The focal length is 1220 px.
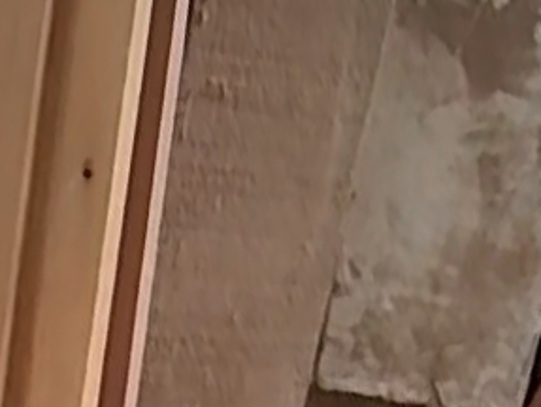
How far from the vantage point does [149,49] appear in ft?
1.858

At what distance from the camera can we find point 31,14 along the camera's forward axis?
0.506 meters

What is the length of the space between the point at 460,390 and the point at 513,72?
0.194 metres

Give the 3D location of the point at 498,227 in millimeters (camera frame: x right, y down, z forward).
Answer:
(131, 13, 715)

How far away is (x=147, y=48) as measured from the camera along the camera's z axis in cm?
56.1

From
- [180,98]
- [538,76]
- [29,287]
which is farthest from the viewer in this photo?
[538,76]

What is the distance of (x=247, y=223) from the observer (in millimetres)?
636

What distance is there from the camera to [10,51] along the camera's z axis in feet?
1.658

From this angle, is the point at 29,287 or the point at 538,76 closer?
the point at 29,287

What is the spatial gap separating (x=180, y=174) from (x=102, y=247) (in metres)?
0.102

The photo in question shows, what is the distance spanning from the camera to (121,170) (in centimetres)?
53.9

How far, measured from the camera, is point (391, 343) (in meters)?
0.734

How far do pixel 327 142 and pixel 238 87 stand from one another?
0.179ft

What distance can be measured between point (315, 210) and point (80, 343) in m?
0.160

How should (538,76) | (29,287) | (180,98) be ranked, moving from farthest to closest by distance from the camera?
(538,76), (180,98), (29,287)

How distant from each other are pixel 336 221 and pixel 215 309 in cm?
8.0

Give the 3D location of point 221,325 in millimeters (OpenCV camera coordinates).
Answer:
(-26, 64, 649)

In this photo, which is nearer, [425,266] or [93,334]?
[93,334]

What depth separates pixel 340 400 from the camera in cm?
79.6

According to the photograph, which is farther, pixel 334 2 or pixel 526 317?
pixel 526 317

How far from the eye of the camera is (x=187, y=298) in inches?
25.43

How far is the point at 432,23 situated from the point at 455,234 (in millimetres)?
123

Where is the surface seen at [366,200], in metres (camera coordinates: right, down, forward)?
(0.054, -0.002, 0.698)
